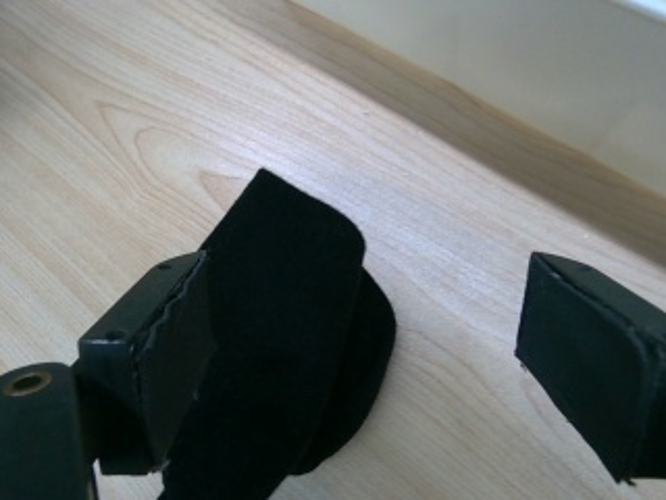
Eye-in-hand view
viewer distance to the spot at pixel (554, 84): 142 mm
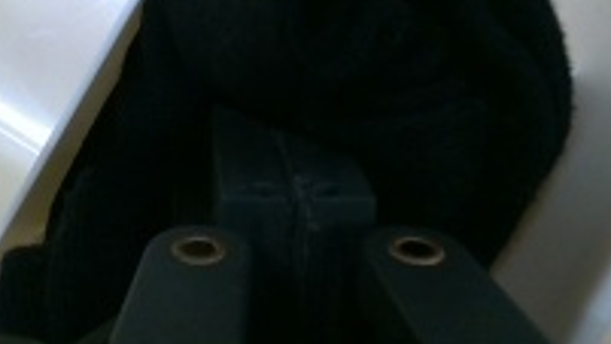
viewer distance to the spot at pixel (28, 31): 132 mm
